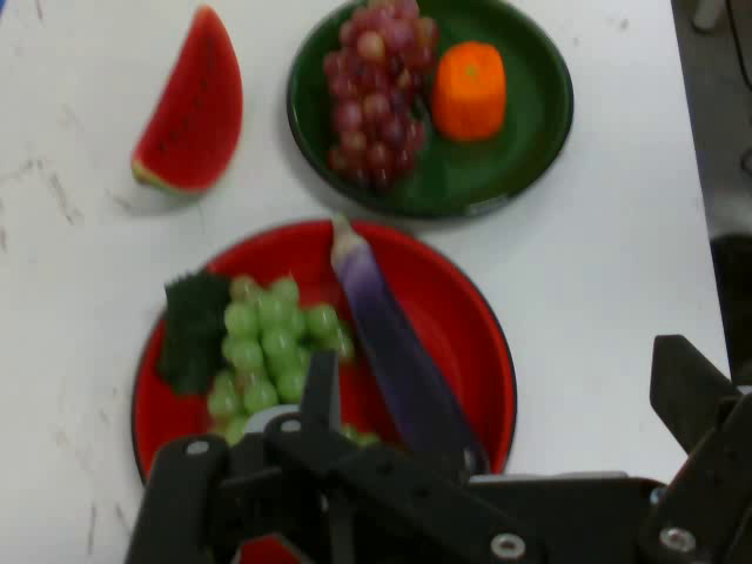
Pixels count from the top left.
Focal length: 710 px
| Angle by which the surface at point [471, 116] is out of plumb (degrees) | 10 |
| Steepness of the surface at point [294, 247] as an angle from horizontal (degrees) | 56 |
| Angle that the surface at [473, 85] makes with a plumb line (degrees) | 77 |
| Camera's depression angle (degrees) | 66 |
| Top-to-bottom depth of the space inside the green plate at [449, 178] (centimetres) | 3.1 |
